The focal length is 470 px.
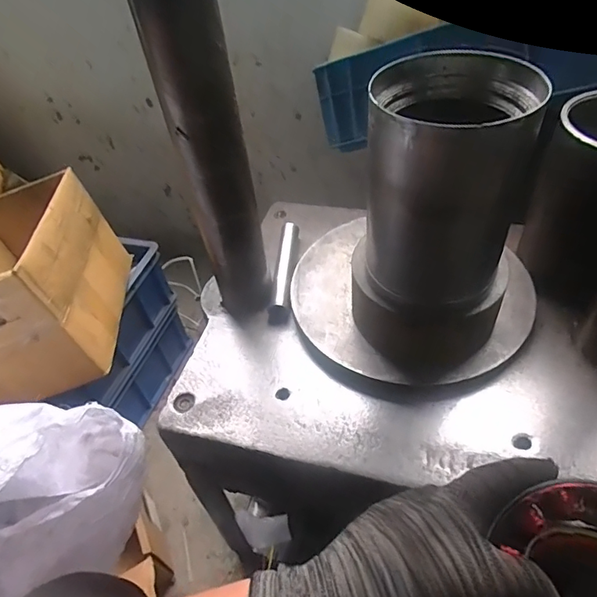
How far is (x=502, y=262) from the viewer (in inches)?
17.27

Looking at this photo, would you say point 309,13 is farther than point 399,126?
Yes

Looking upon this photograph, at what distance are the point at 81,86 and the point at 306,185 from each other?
59.2 centimetres

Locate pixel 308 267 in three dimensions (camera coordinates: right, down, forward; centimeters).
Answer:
(1.2, -3.8, 56.6)

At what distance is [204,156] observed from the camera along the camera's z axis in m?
0.415

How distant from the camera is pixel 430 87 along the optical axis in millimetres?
370

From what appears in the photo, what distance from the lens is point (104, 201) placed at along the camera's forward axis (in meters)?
1.326

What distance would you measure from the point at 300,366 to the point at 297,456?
0.100 m

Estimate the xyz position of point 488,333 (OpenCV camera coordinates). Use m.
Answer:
(0.192, 0.035, 0.470)

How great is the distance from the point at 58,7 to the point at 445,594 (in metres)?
1.323

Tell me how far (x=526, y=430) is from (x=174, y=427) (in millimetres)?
332

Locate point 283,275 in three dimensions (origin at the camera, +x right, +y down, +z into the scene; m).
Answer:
(-0.018, -0.028, 0.564)

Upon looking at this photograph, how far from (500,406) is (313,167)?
776mm

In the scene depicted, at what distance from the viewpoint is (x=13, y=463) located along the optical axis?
1.339 feet

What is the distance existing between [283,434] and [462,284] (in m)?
0.213

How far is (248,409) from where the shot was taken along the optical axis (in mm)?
466

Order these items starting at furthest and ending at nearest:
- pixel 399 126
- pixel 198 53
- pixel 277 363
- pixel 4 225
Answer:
pixel 4 225
pixel 277 363
pixel 198 53
pixel 399 126

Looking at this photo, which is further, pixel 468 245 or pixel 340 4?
pixel 340 4

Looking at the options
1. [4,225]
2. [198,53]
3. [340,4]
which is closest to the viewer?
[198,53]

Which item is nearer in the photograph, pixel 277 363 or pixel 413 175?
pixel 413 175

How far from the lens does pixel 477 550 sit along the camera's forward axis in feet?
0.774

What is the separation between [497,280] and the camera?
1.408 feet

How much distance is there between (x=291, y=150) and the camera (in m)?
1.068
